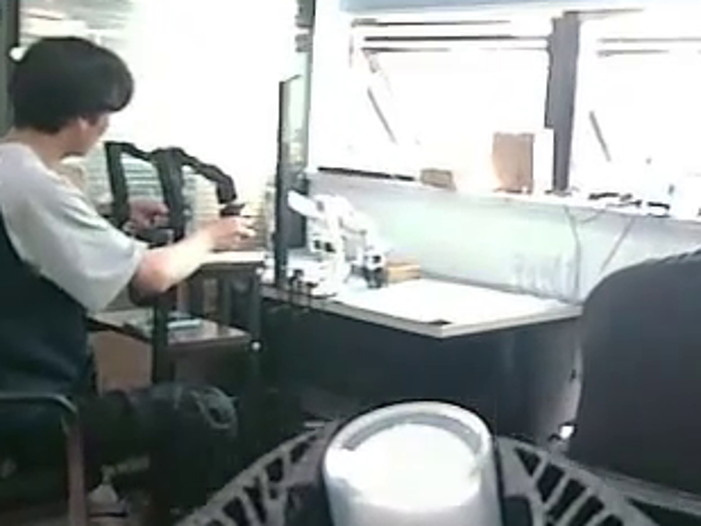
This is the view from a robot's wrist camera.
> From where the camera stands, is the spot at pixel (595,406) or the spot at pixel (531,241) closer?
The spot at pixel (595,406).
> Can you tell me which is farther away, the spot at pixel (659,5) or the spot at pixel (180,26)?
The spot at pixel (180,26).
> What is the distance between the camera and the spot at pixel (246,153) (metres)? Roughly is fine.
3.4 m.
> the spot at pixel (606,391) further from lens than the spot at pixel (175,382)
No.
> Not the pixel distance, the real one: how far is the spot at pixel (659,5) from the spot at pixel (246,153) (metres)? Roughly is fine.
1.5 m.
